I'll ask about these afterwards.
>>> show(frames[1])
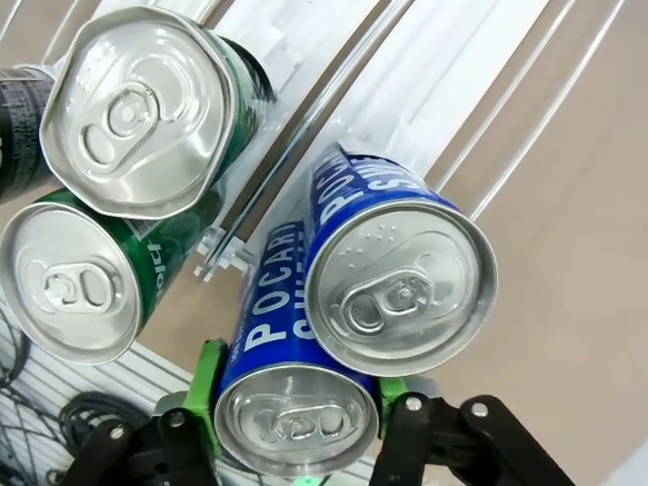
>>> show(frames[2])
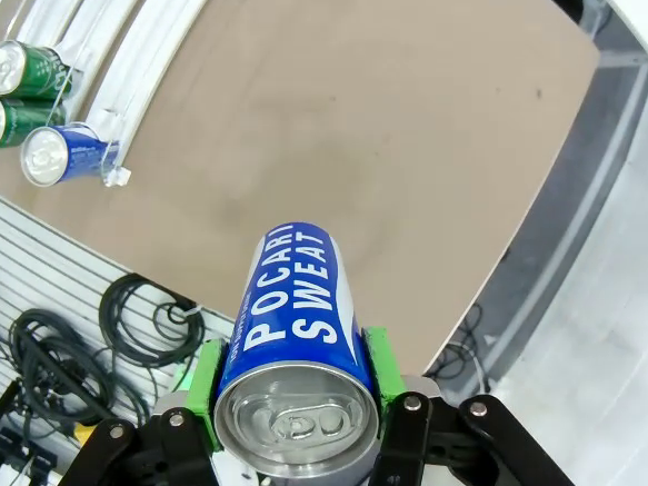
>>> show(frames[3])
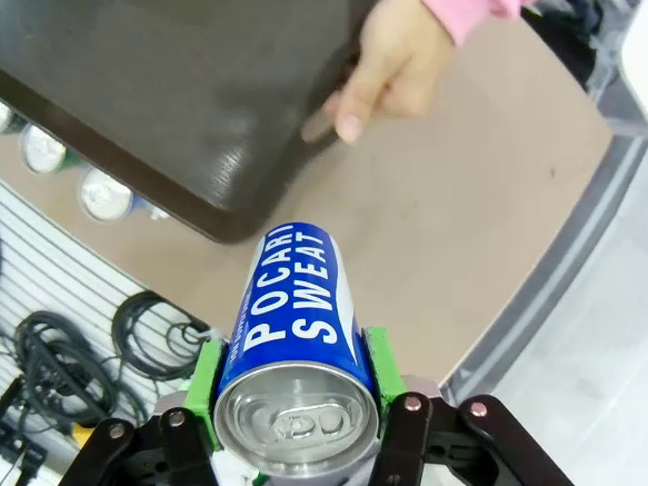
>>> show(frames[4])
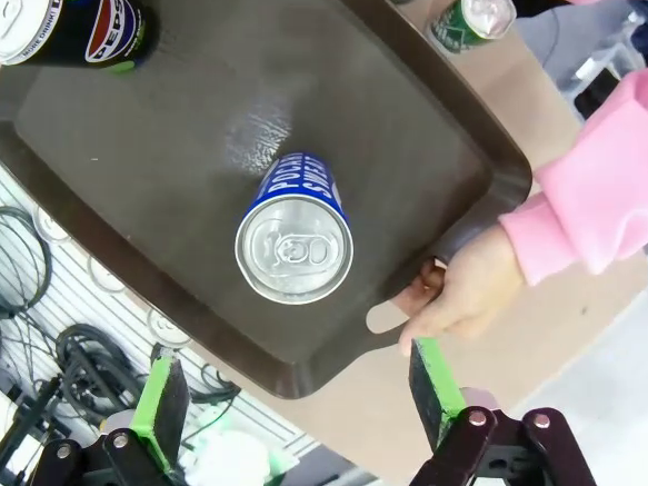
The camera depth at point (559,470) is 0.071 m.
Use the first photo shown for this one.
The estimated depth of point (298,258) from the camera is 0.166 m.
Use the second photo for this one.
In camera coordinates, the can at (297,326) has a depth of 0.118 m.
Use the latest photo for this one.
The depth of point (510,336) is 0.543 m.
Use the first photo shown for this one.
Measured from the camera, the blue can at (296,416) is 0.107 m away.
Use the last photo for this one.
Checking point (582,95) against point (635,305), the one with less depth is point (582,95).
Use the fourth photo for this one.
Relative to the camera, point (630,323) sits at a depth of 1.437 m.
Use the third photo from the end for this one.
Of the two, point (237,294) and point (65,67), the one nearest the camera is point (65,67).
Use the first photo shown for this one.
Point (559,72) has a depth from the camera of 0.215 m.
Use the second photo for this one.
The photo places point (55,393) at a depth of 0.607 m.
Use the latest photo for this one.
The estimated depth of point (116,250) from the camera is 0.319 m.
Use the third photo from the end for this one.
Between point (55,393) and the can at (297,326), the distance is 0.748 m.
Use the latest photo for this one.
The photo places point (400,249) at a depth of 0.341 m.
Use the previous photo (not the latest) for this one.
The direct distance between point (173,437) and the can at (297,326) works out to 0.048 m.
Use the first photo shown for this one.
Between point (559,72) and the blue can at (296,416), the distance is 0.251 m.
